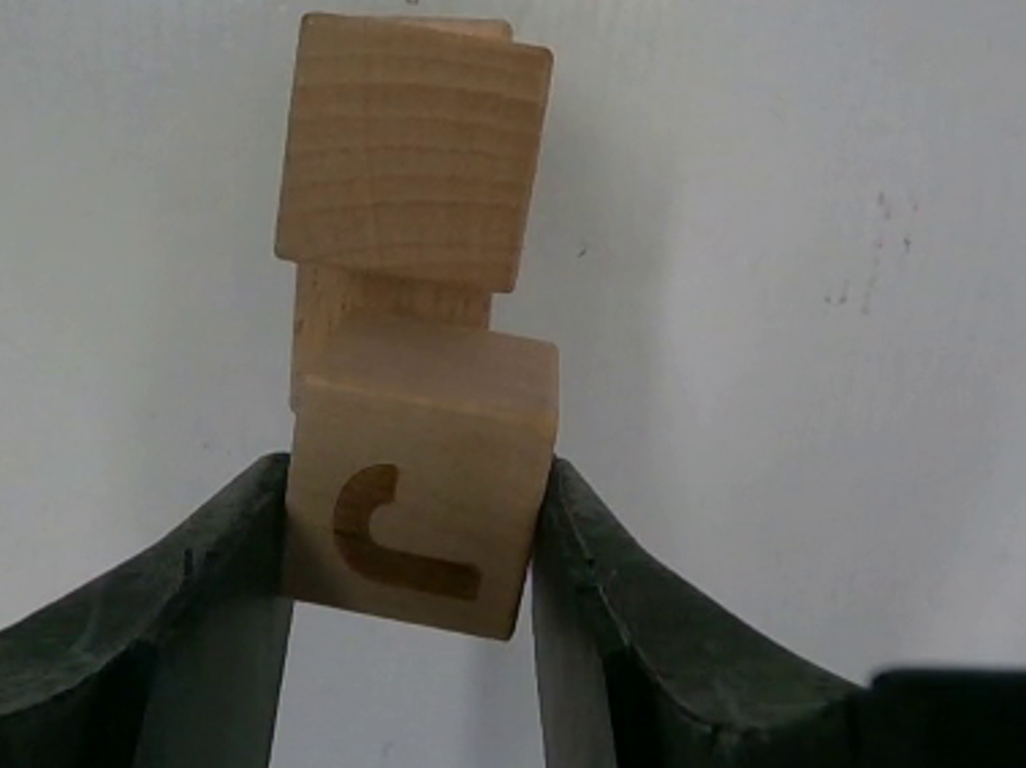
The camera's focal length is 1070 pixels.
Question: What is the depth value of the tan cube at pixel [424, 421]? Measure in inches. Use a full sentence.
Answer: The scene depth at the tan cube at pixel [424, 421] is 4.8 inches.

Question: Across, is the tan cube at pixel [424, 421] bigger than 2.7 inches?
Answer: no

